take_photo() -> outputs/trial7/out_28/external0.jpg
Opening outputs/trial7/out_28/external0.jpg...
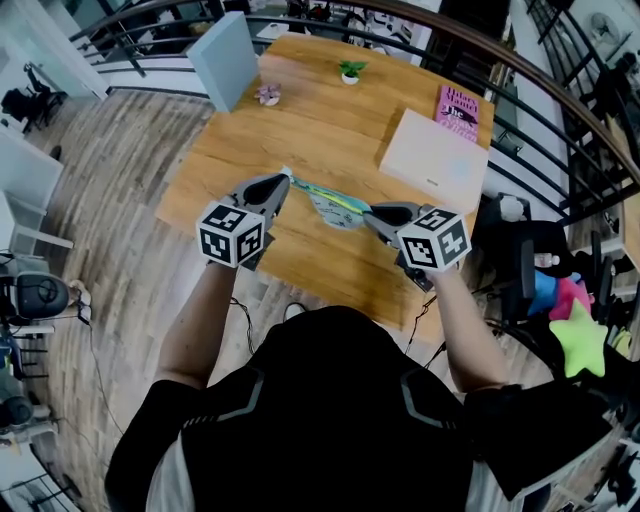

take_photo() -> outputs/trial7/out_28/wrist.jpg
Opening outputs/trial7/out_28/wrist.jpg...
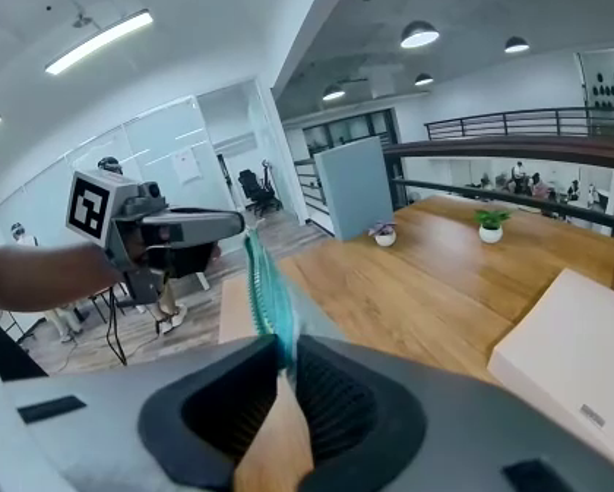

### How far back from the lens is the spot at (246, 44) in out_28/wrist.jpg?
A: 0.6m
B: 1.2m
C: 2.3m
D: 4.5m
C: 2.3m

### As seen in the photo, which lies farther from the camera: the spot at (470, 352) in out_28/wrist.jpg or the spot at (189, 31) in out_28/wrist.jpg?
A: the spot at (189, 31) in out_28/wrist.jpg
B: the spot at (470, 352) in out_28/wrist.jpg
A: the spot at (189, 31) in out_28/wrist.jpg

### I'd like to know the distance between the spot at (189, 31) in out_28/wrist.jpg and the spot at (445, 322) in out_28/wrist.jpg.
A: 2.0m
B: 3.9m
B: 3.9m

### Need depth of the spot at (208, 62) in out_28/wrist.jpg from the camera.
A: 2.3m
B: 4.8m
A: 2.3m

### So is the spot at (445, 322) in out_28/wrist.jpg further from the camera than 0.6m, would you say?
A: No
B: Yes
A: No

